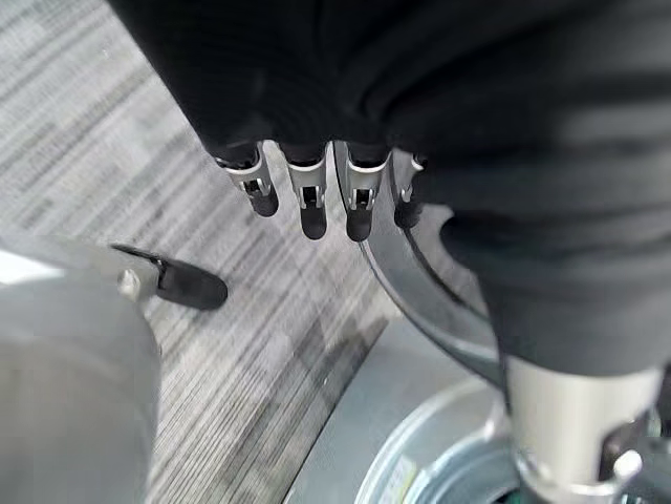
Taking depth into account, what's the distance between the spot at <280, 339> and the spot at <133, 249>? No need to be exact.
~266 mm
Taking depth into account, what's the distance between the spot at <311, 101> and the spot at <221, 483>? No need to be exact.
~622 mm
Taking depth into account, what's the distance between the spot at <57, 133> and the spot at <532, 374>? No need to be exact.
~633 mm
Give me the depth of the spot at <221, 483>. No need to be exact.
~531 mm
Depth order question: does the spot at <311, 101> come after the spot at <280, 339> going away from the camera?
No
